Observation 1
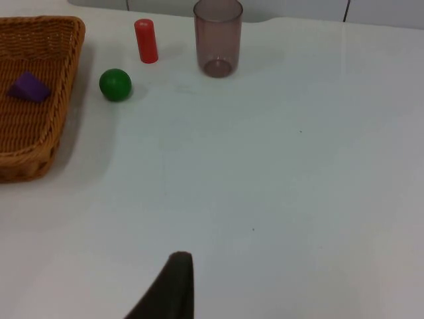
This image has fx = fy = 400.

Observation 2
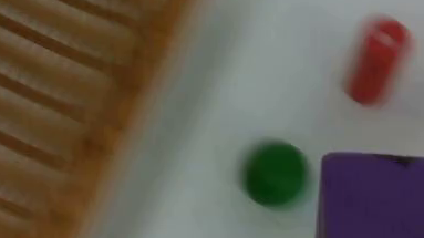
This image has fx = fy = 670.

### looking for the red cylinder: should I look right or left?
right

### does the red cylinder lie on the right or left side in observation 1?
left

